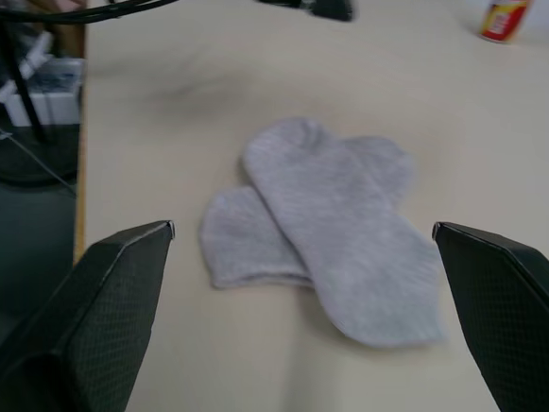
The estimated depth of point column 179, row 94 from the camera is 35.0 centimetres.
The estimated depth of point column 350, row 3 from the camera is 20.1 centimetres.
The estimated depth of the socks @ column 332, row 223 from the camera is 22.9 centimetres.
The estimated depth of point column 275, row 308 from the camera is 18.4 centimetres.
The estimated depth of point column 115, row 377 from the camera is 6.7 centimetres.
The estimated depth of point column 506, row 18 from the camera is 55.2 centimetres.
